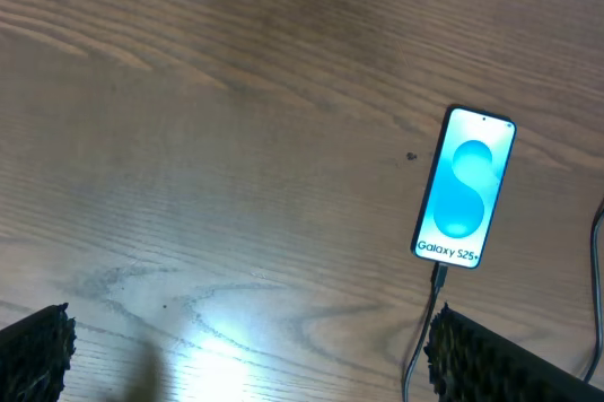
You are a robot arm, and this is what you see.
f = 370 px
Operator: Can I get the width of the phone?
Robot: 7.5cm.
Operator: Estimate the actual length of the phone.
Robot: 16.1cm.
